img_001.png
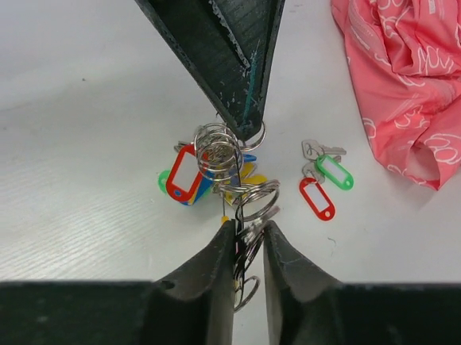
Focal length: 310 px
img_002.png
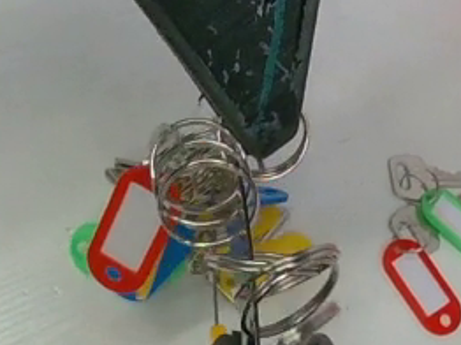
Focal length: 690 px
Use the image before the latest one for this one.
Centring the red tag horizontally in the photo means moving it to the left.
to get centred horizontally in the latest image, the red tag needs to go left.
